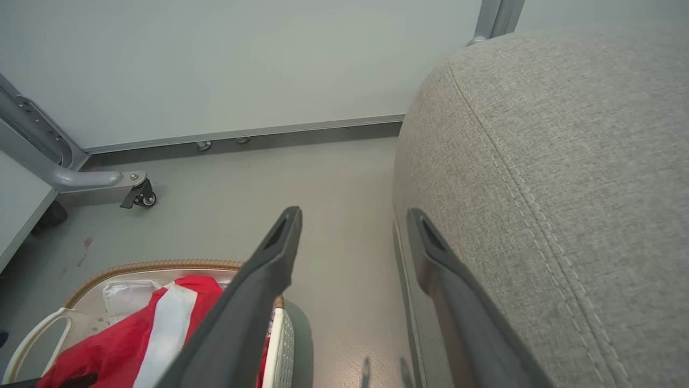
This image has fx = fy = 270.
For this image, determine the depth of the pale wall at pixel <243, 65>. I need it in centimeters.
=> Around 51.0 centimeters
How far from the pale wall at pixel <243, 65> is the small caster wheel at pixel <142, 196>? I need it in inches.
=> Around 14.3 inches
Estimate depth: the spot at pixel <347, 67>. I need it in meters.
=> Around 0.522 meters
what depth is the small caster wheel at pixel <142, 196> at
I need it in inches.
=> Around 22.4 inches
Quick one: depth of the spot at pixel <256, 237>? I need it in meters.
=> Around 0.524 meters
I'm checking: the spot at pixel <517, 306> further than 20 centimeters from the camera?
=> No
